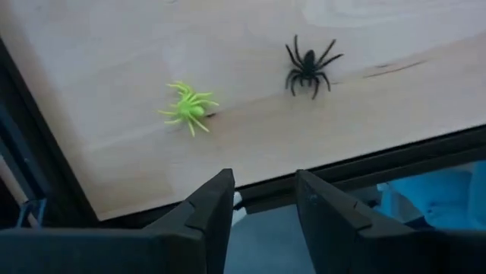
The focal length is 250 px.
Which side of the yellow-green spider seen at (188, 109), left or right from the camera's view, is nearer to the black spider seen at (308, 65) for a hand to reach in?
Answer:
right
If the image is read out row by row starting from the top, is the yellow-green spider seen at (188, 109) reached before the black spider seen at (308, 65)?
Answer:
no
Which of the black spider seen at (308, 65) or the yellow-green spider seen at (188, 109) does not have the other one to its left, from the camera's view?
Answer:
the yellow-green spider
